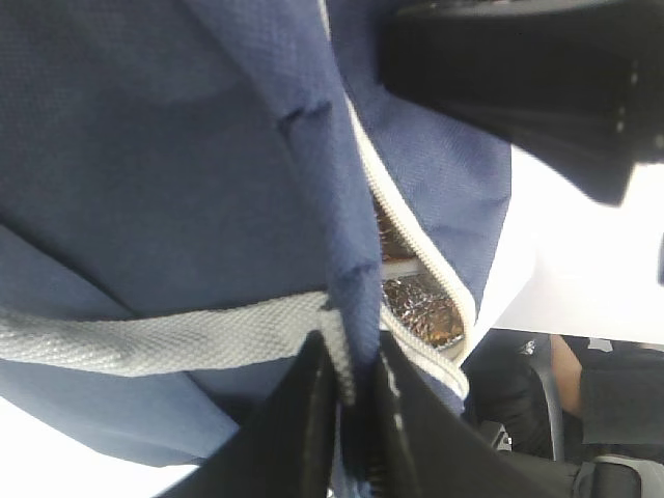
Of the point at (43, 427) and the point at (645, 263), the shallower in depth is the point at (43, 427).
The camera is separated from the point at (292, 442) by 73 mm.
Between the point at (330, 356) and the point at (481, 470), the one closer to the camera is the point at (481, 470).
The depth at the point at (34, 437) is 263 mm.
